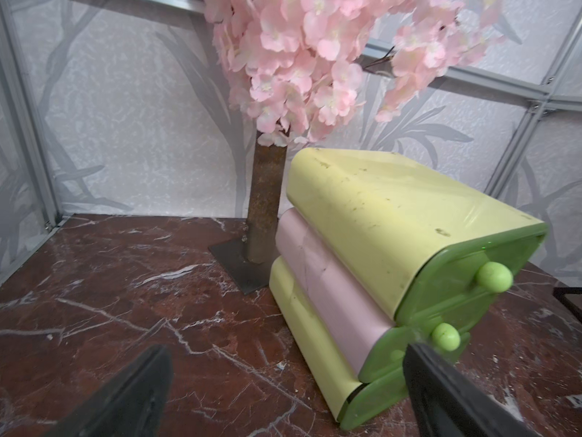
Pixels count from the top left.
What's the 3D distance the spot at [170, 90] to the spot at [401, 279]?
52.2 centimeters
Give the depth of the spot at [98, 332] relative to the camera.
30.3 centimeters
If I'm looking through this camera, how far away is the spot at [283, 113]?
29.0 centimeters
